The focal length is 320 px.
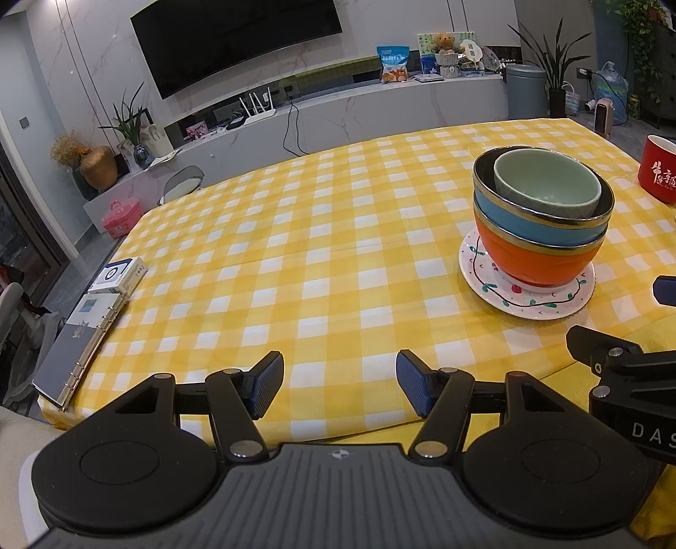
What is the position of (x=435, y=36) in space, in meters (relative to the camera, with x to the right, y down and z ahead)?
(0.567, -1.441, 1.363)

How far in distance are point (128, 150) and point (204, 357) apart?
2219 millimetres

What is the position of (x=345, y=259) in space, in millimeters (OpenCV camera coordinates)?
(8, -27, 359)

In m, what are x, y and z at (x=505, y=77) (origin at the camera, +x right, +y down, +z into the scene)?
(0.915, -1.125, 1.281)

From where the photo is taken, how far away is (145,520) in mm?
34

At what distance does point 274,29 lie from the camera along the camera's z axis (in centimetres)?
131.1

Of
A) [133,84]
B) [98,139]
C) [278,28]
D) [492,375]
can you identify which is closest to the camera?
[492,375]

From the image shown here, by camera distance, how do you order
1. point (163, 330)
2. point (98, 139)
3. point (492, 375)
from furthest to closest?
point (98, 139) → point (163, 330) → point (492, 375)

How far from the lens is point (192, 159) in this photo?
5.543 feet

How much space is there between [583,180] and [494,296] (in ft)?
0.430

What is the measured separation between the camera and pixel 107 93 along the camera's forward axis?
1.463 metres

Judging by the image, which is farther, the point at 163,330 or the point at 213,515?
the point at 163,330

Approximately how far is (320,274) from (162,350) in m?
0.210

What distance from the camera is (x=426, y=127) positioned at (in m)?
1.589

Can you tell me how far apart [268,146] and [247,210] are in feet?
4.407

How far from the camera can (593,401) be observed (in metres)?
0.099

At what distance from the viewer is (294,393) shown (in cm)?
25.3

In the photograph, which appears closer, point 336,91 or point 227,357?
point 227,357

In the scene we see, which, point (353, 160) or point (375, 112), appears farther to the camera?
point (375, 112)

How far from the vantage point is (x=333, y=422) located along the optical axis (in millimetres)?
227

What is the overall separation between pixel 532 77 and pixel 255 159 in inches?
64.21

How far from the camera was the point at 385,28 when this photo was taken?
1381 mm

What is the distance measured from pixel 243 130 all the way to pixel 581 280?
5.848ft
